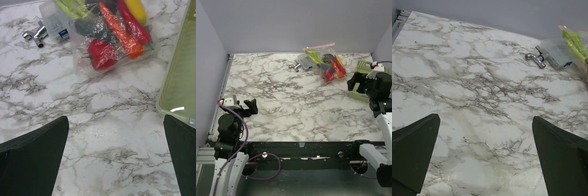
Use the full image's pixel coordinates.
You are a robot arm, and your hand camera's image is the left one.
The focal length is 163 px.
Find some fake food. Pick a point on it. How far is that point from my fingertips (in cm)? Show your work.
Where the fingertips would meet: at (115, 119), depth ≈ 14.9 cm
Fake food: at (121, 30), depth ≈ 36.1 cm
Ahead = object depth - fingertip depth = 36.1 - 14.9 = 21.2 cm
Right of the fingertips ≈ 0.4 cm
Down from the fingertips ≈ -16.9 cm
Distance = √(ahead² + right² + down²) = √(21.2² + 0.4² + (-16.9)²) = 27.1 cm
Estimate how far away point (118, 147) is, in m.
0.381
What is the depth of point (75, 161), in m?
0.391
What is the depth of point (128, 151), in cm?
37.5
